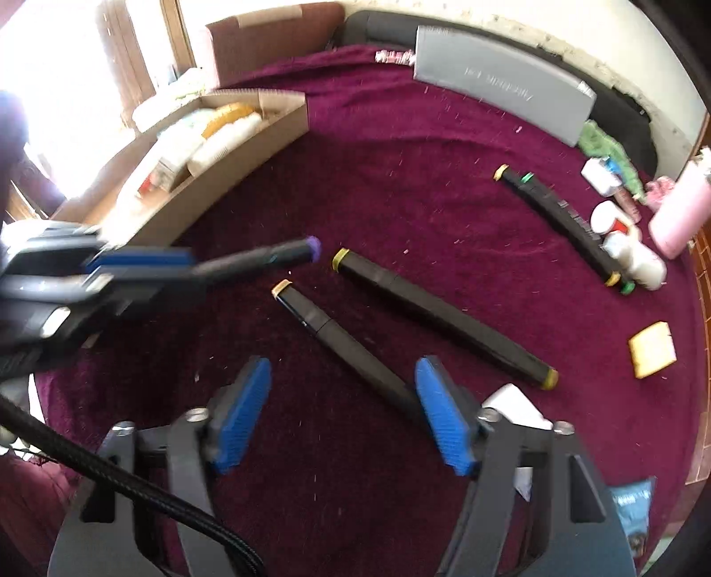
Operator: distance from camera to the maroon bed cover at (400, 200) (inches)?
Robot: 7.5 in
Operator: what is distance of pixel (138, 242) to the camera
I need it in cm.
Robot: 14.6 cm
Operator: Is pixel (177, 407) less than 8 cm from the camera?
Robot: no
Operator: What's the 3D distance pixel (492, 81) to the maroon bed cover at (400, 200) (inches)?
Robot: 12.0 in
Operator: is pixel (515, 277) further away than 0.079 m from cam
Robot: yes
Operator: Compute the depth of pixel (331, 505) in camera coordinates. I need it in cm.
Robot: 9.9 cm
